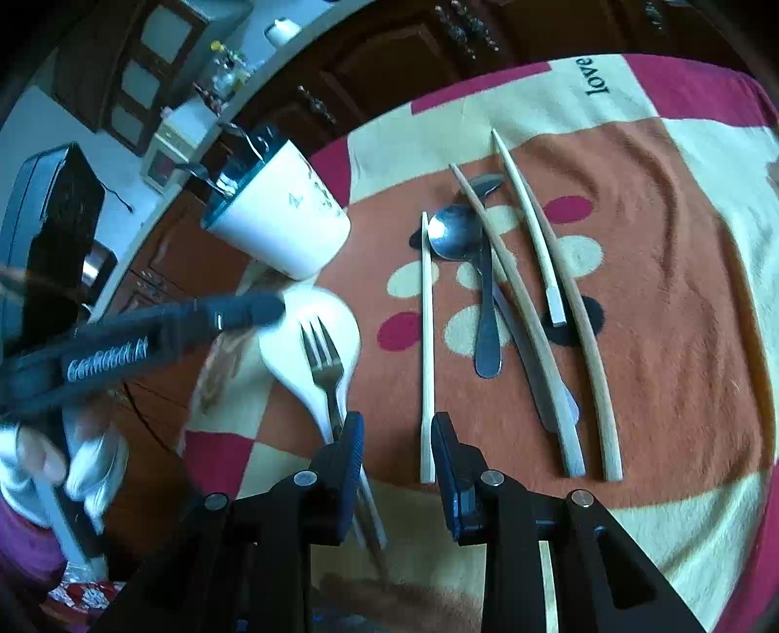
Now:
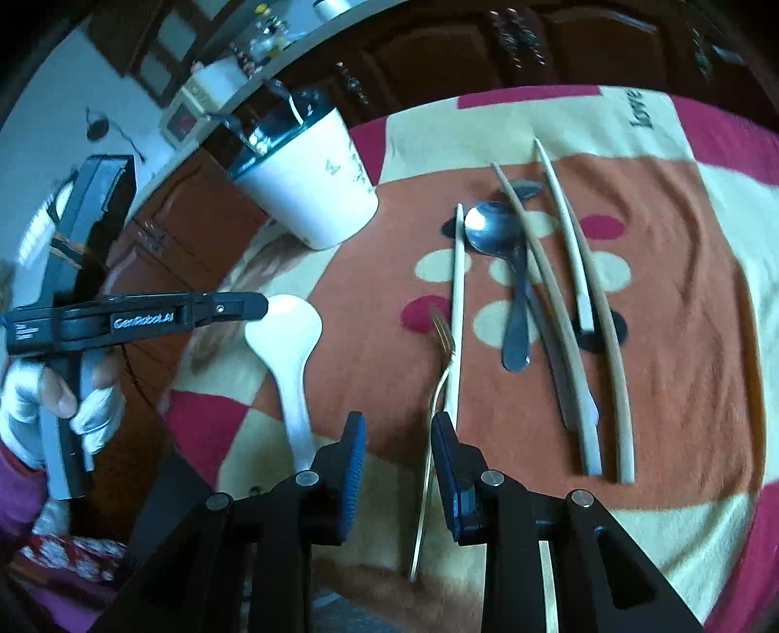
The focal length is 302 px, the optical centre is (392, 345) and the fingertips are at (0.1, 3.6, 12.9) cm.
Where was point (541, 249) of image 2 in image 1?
[503, 246]
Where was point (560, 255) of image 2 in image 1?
[525, 248]
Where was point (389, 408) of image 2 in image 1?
[374, 432]
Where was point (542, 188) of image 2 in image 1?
[503, 179]
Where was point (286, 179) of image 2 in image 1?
[254, 219]
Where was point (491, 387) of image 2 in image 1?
[466, 398]
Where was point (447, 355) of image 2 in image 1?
[422, 371]
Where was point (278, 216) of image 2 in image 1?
[255, 254]
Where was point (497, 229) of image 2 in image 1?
[457, 234]
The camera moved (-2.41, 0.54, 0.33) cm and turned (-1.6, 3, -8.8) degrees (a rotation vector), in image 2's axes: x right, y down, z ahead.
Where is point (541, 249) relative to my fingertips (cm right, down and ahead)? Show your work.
Match in image 1: (503, 246)
Lens distortion: too large to triangulate
Estimated depth ≈ 15.7 cm
Right of the camera ≈ 8.8 cm
Down from the camera ≈ -5.7 cm
Offset = (right, down, depth) − fingertips = (8.8, -5.7, 15.7) − (0.1, 3.6, 12.9) = (8.7, -9.3, 2.8) cm
Between the fingers? no
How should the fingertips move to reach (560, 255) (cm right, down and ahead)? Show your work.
Match in image 1: (525, 248)
Lens distortion: too large to triangulate
Estimated depth ≈ 16.0 cm
Right of the camera ≈ 10.4 cm
Down from the camera ≈ -5.6 cm
Offset = (right, down, depth) − fingertips = (10.4, -5.6, 16.0) − (0.1, 3.6, 12.9) = (10.3, -9.2, 3.1) cm
Between the fingers? no
